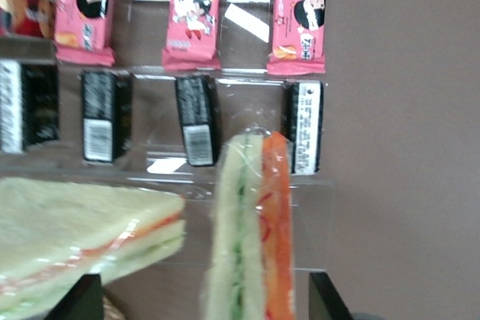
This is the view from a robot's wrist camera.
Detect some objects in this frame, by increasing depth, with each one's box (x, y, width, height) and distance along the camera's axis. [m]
- small black package: [281, 80, 43, 95]; 0.275 m
- small black package: [175, 74, 47, 93]; 0.278 m
- small black package: [82, 70, 52, 93]; 0.279 m

